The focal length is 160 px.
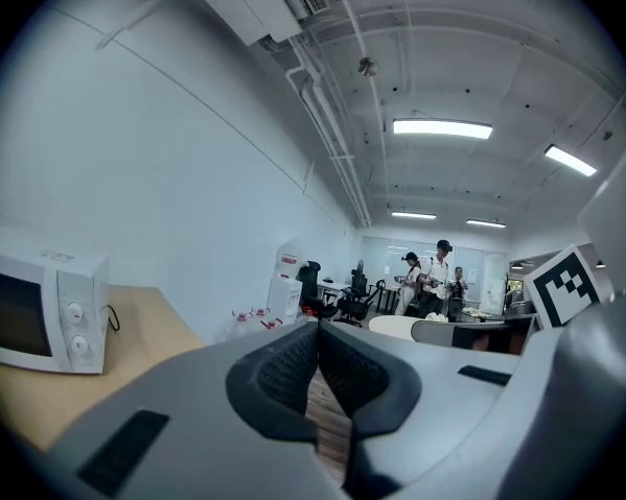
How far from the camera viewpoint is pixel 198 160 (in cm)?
102.7

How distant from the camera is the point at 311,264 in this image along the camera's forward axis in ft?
9.267

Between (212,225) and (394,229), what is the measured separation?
17.323 feet

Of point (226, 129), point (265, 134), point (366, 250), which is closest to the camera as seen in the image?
point (226, 129)

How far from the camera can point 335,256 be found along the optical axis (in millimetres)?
4104

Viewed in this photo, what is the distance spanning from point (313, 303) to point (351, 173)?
241.9cm

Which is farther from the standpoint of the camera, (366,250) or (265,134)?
(366,250)

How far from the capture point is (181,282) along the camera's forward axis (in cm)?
106.2

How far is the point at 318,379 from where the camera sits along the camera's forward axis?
138.9 cm

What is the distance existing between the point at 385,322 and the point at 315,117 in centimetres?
241.9

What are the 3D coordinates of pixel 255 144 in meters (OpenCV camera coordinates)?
(-0.634, -1.148, 1.499)

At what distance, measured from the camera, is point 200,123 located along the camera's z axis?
3.068 ft

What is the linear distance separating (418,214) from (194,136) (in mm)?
5269

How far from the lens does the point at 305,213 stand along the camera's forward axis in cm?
260.3

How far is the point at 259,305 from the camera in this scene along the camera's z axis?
188.7 centimetres

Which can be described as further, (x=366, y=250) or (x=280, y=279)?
(x=366, y=250)

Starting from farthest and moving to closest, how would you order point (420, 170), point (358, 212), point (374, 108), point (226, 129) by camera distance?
point (358, 212), point (420, 170), point (374, 108), point (226, 129)

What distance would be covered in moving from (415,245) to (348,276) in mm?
2452

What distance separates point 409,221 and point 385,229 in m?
0.879

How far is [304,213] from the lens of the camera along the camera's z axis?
2585 mm

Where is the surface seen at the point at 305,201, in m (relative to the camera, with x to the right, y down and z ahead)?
(-0.123, -0.794, 2.564)

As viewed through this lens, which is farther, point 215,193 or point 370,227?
point 370,227

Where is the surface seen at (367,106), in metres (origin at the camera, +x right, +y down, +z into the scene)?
(0.864, -2.306, 1.955)
